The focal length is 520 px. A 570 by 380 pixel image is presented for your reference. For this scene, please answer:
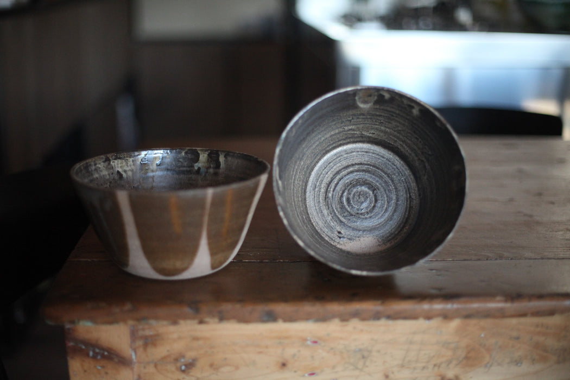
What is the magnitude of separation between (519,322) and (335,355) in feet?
0.60

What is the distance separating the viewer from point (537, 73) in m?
2.33

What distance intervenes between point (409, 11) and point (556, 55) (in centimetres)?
80

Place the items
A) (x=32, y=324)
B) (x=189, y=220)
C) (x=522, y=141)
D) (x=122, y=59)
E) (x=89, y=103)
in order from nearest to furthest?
(x=189, y=220) < (x=522, y=141) < (x=32, y=324) < (x=89, y=103) < (x=122, y=59)

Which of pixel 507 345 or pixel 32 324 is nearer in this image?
pixel 507 345

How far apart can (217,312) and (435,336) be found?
0.21 metres

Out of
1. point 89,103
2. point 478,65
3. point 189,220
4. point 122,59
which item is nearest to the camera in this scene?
point 189,220

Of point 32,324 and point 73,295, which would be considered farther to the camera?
point 32,324

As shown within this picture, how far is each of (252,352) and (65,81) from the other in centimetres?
220

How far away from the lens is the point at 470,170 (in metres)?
0.95

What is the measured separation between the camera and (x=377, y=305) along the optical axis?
471 mm

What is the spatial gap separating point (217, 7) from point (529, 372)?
460 centimetres

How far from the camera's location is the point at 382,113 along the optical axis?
0.57 m

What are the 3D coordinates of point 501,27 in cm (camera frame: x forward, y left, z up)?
(258, -107, 80)

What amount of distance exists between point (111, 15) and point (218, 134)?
3.98ft

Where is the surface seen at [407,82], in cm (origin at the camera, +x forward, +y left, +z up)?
(224, -53, 46)

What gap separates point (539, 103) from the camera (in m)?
2.38

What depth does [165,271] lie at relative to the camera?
1.59ft

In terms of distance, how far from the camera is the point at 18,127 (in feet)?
5.86

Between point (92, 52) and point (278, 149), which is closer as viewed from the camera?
point (278, 149)

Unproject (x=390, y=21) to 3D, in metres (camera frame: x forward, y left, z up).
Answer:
(2.69, -0.55, 0.87)

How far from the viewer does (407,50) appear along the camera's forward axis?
2.18m

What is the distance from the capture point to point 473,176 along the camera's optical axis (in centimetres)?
91
